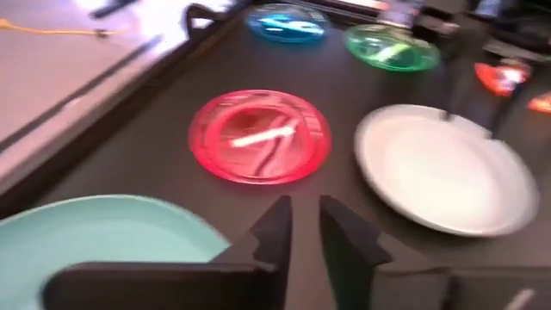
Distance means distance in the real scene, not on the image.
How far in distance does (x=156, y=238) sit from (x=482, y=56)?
0.342m

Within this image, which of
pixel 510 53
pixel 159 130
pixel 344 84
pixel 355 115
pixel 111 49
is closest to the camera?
pixel 510 53

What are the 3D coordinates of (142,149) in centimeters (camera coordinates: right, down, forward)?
(-15.7, -0.9, 32.1)

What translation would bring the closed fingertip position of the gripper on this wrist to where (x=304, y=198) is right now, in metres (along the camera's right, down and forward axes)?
(0.018, 0.024, 0.184)

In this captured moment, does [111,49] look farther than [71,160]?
Yes

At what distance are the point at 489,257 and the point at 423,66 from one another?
1.064ft

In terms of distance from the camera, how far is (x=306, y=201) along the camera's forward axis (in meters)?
0.290

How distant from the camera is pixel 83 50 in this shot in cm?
186.9

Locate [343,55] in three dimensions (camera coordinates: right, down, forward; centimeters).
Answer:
(11.7, -18.1, 49.2)

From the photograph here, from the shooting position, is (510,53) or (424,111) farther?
(424,111)

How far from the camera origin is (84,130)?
0.316m

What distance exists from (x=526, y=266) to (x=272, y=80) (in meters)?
0.368

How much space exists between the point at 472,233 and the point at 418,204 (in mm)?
53

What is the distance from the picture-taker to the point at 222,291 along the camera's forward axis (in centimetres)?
3.5

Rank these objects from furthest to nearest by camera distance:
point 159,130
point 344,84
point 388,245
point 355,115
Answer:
point 344,84 > point 355,115 > point 159,130 > point 388,245

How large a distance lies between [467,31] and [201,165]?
294 mm

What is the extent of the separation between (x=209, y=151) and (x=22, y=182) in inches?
7.17

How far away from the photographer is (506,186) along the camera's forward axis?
32.2 centimetres

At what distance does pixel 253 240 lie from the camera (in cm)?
6.7

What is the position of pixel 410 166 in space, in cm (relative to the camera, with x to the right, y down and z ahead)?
(15.8, 1.1, 33.2)

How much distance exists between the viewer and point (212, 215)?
27.2cm

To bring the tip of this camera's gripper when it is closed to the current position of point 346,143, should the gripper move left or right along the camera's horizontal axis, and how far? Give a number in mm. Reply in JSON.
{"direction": "right", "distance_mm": 76}

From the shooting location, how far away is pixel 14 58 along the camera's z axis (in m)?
1.751

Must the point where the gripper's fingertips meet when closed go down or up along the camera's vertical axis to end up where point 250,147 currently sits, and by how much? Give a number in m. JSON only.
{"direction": "up", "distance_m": 0.031}

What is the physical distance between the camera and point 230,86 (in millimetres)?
410

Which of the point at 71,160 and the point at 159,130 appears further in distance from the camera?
the point at 159,130

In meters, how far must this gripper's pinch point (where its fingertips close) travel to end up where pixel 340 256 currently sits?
0.033
